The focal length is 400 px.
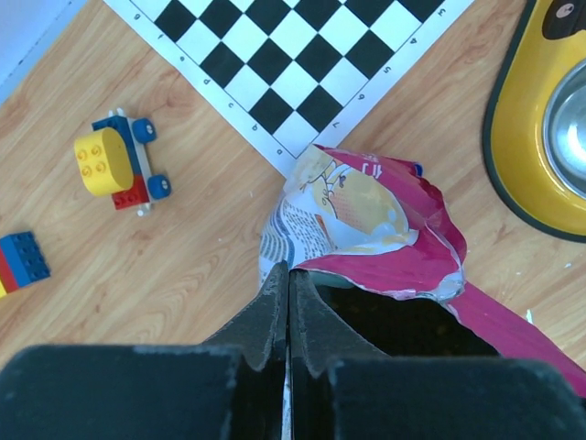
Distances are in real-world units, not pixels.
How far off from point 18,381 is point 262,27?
445 mm

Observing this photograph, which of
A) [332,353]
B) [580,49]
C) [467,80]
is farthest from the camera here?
[467,80]

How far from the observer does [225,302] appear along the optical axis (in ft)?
1.514

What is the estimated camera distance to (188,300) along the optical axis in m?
0.469

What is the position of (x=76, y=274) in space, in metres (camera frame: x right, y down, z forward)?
(-0.271, 0.068, 0.490)

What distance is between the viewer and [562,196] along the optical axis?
13.91 inches

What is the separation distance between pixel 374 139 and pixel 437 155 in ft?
0.214

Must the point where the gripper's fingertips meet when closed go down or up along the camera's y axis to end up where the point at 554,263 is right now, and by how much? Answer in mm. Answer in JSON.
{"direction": "down", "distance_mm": 25}

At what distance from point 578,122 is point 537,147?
65 mm

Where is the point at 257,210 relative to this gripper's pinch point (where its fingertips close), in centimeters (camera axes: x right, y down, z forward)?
(-3.8, -2.9, 29.4)

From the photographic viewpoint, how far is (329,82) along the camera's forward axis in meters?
0.415

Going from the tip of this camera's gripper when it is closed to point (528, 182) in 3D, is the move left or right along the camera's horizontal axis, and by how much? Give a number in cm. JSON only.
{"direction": "right", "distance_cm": 22.2}

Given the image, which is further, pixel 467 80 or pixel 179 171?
pixel 179 171

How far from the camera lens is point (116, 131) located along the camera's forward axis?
0.402 meters

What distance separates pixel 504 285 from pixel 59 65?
55.8 cm

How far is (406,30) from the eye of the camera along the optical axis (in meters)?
0.397

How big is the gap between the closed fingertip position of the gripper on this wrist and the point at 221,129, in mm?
325

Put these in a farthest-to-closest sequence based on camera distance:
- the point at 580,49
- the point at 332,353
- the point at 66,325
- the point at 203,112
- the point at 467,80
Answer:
the point at 66,325 → the point at 203,112 → the point at 467,80 → the point at 580,49 → the point at 332,353

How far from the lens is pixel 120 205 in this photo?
0.418m

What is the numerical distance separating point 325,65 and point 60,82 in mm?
314

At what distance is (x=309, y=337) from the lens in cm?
8.1

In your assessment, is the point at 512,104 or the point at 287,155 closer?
the point at 512,104

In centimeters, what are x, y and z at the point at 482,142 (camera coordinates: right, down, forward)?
(19.0, -7.8, 39.8)

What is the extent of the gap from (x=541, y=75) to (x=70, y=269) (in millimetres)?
552

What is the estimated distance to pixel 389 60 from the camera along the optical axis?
1.323 feet

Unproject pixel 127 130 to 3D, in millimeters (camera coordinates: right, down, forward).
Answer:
(-179, -96, 427)
